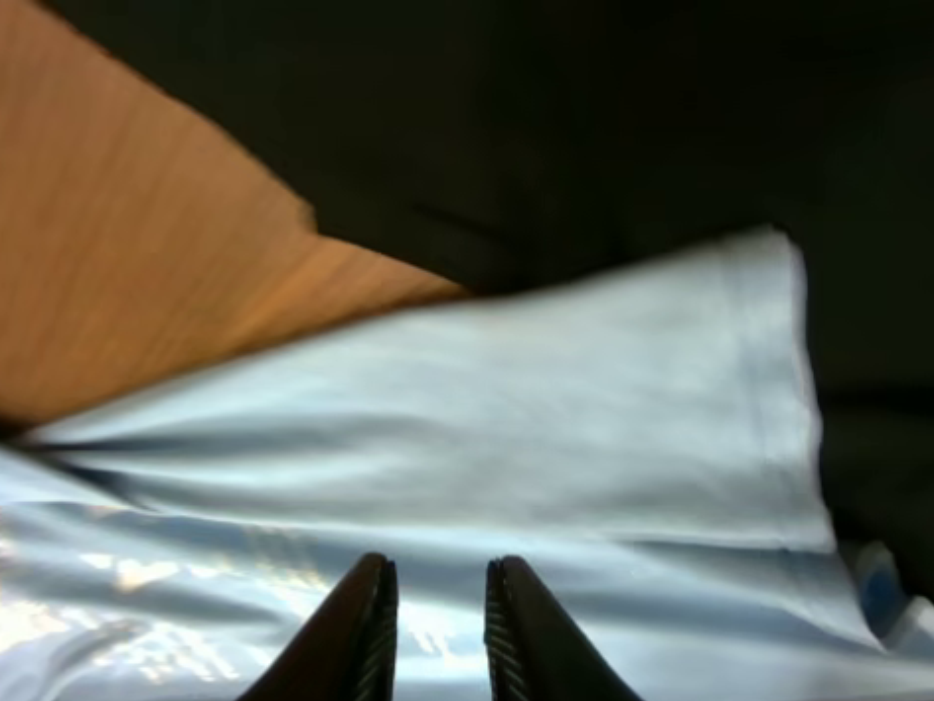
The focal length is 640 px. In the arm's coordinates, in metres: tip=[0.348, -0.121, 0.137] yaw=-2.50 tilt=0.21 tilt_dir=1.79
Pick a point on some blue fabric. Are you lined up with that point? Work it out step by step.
Blue fabric: at (569, 427)
Spot straight below the gripper: (479, 213)
Gap right in the picture: about 0.037 m
Gap up in the picture: about -0.079 m
Picture right, in the arm's axes = (cos(yaw), sin(yaw)) = (cos(-2.50), sin(-2.50)) = (-0.801, -0.598)
Picture up, in the arm's axes = (-sin(yaw), cos(yaw)) = (0.598, -0.801)
Move = gap right * picture right + gap up * picture up = 0.037 * (-0.801, -0.598) + (-0.079) * (0.598, -0.801) = (-0.077, 0.041) m
New position = tip + move = (0.348, -0.121) + (-0.077, 0.041) = (0.271, -0.080) m
Length of the move = sqrt((-0.077)^2 + 0.041^2) = 0.087 m
Lined up (within 0.02 m)? 0.087 >= 0.02, so no
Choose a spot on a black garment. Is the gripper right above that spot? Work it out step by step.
Black garment: at (512, 139)
Spot straight below the gripper: (479, 213)
Gap right in the picture: about 0.009 m
Gap up in the picture: about 0.023 m
Picture right, in the arm's axes = (cos(yaw), sin(yaw)) = (cos(-2.50), sin(-2.50)) = (-0.801, -0.598)
Picture up, in the arm's axes = (-sin(yaw), cos(yaw)) = (0.598, -0.801)
Move = gap right * picture right + gap up * picture up = 0.009 * (-0.801, -0.598) + 0.023 * (0.598, -0.801) = (0.007, -0.024) m
New position = tip + move = (0.348, -0.121) + (0.007, -0.024) = (0.355, -0.145) m
Length of the move = sqrt(0.007^2 + (-0.024)^2) = 0.025 m
Lined up (within 0.02 m)? 0.025 >= 0.02, so no
